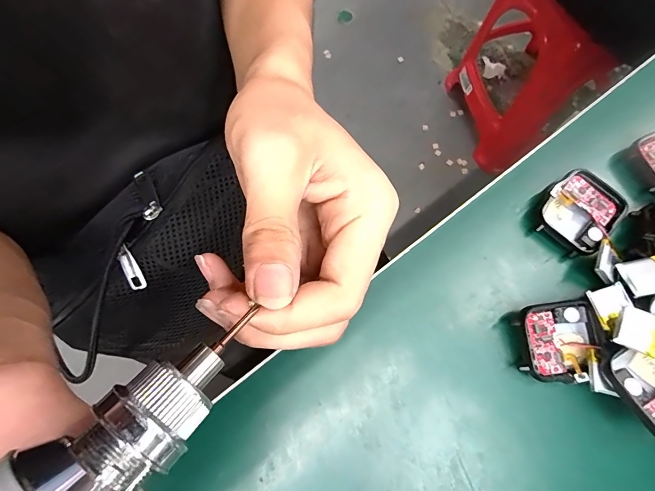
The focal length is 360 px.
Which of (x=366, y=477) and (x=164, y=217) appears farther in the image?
(x=164, y=217)

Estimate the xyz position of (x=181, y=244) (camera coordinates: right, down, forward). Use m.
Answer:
(-0.105, -0.001, 0.261)

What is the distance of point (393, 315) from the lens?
7.71 inches

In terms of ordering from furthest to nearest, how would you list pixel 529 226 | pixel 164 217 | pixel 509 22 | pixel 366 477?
pixel 509 22, pixel 164 217, pixel 529 226, pixel 366 477

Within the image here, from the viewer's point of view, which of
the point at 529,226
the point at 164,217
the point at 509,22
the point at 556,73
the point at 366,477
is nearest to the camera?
the point at 366,477

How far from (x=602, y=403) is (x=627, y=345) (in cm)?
3.3

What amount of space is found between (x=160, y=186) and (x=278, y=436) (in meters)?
0.182

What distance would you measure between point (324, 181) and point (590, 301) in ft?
0.494

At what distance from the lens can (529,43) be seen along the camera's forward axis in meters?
1.012

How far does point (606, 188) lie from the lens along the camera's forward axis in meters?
0.199

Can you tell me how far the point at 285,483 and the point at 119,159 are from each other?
0.236m

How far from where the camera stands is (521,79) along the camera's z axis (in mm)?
1013

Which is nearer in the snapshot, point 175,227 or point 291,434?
point 291,434

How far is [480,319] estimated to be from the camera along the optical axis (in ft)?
0.635

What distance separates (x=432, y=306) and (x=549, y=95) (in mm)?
732

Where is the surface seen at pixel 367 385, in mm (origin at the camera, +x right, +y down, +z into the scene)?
(21, 73, 185)

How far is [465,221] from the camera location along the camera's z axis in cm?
20.8

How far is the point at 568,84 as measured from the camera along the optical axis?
672mm

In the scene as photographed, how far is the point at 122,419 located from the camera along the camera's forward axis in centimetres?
8.5

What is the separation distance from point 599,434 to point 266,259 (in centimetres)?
18.5

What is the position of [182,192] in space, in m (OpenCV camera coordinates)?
(-0.101, -0.037, 0.254)

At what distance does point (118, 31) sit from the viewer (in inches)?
8.14

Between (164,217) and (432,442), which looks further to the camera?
(164,217)
